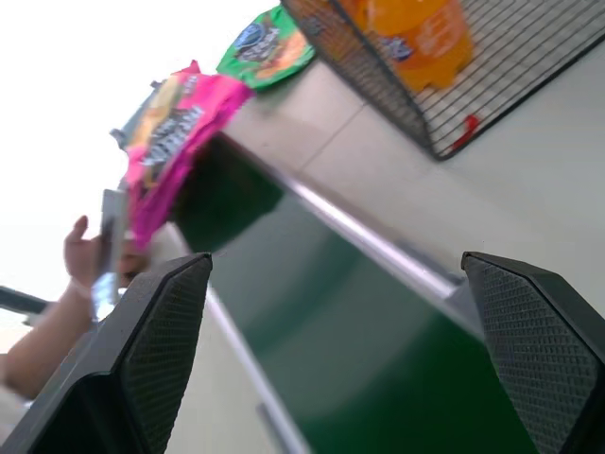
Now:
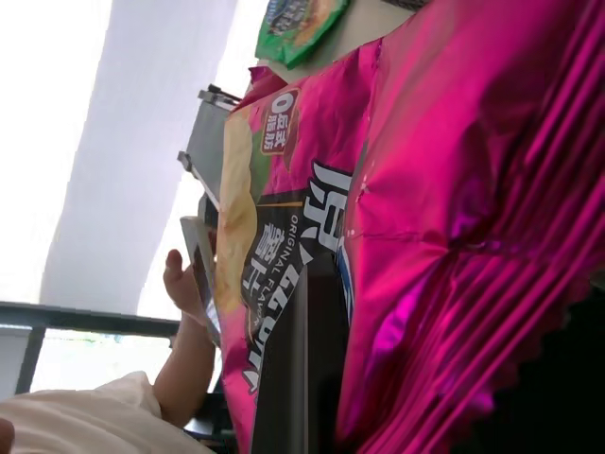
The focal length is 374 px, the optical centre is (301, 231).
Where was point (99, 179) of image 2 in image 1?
[0, 130]
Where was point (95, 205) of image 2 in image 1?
out of view
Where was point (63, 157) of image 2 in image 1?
out of view
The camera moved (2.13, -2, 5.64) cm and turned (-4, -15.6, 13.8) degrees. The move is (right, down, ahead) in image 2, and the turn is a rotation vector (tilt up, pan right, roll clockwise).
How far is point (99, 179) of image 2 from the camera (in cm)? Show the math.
Same point in image 1: (0, 130)
Lens distortion: too large to triangulate
Depth ≈ 86.3 cm
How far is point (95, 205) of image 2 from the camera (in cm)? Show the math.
Same point in image 1: out of view, so can't triangulate
Depth ≈ 89.2 cm
